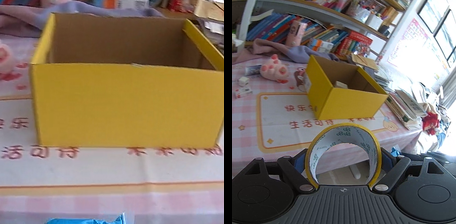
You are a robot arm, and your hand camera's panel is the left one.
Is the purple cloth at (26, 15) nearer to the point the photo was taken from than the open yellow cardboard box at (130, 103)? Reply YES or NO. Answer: NO
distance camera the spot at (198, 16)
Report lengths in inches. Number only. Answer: 25.8
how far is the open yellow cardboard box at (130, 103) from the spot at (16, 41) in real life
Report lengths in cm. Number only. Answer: 44.6
